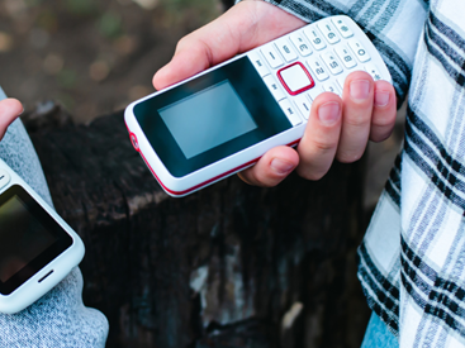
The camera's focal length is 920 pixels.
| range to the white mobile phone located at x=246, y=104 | 14.7 inches. |
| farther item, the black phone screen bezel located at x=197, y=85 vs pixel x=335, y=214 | Pixel x=335, y=214. |
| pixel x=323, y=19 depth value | 15.1 inches. |
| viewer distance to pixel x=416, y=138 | 13.5 inches. |
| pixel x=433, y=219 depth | 13.0 inches. |
